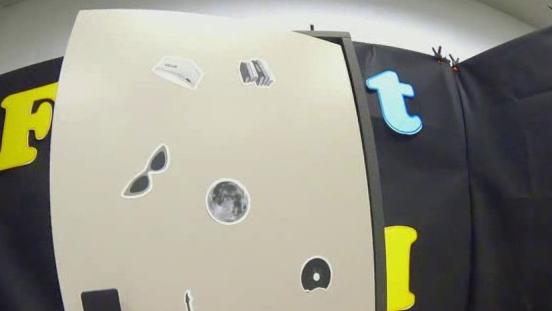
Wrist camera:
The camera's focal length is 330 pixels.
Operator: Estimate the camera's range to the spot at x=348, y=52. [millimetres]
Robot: 504mm.
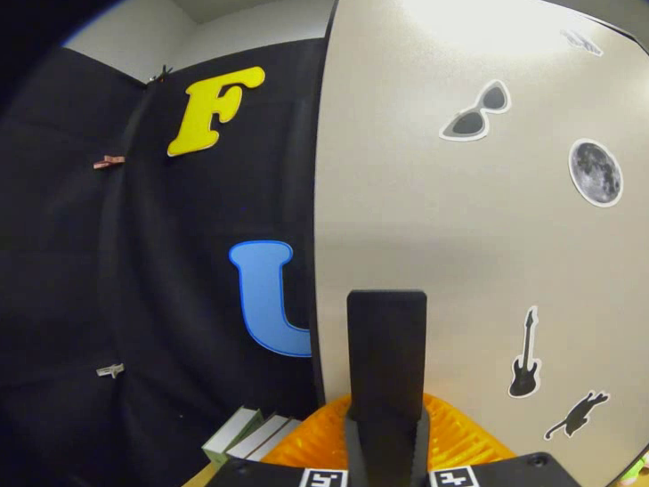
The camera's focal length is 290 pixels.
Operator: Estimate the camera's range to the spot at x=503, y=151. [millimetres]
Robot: 126mm.
